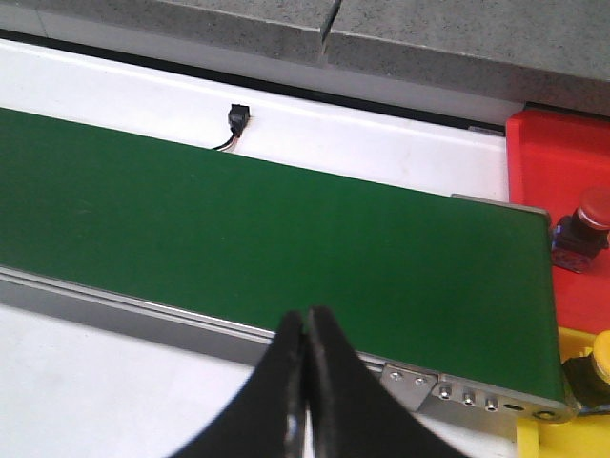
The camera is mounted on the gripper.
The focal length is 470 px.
Seen from the camera, the spot at column 593, row 94 lies at a depth of forty-four centimetres.
Between the spot at column 461, row 94 and the spot at column 526, row 219, the one that comes first in depth is the spot at column 526, row 219.
As far as I can tell, the spot at column 102, row 103 is fifty-two centimetres from the camera.
The depth at the spot at column 302, row 41 is forty-eight centimetres.
distance from the spot at column 593, row 94 to the spot at column 366, row 299 is roughly thirty-one centimetres
When the spot at column 236, row 35 and the spot at column 366, row 299 are compared by camera distance, the farther is the spot at column 236, row 35.
The spot at column 102, row 103 and the spot at column 461, row 94 are thirty-nine centimetres apart.
